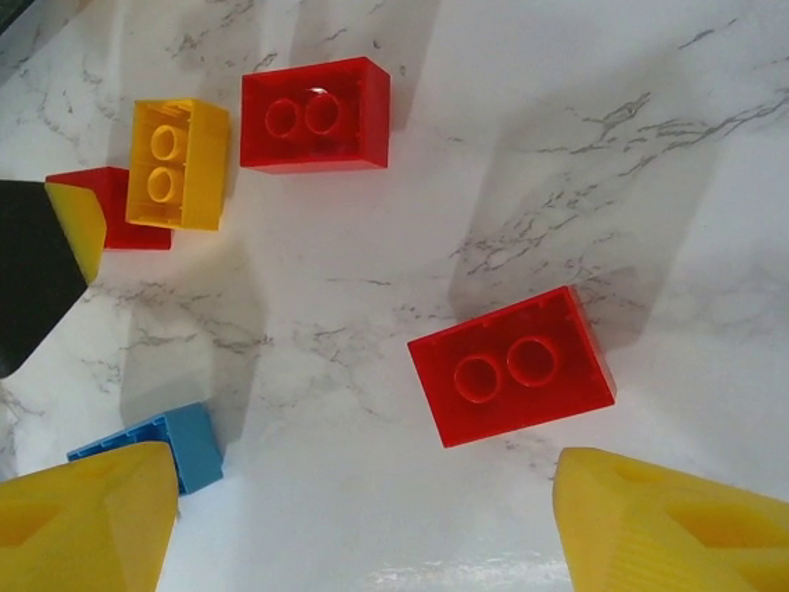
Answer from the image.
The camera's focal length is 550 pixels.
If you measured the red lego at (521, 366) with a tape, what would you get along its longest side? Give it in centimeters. It measures roughly 4.8 cm.
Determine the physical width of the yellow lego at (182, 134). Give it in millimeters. Something like 36 mm.
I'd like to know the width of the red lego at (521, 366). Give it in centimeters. 3.1 cm, roughly.
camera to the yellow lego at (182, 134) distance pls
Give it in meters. I'd estimate 0.203 m.
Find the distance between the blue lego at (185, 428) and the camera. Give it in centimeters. It's 20.9 cm away.
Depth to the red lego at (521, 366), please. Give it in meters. Its depth is about 0.148 m.
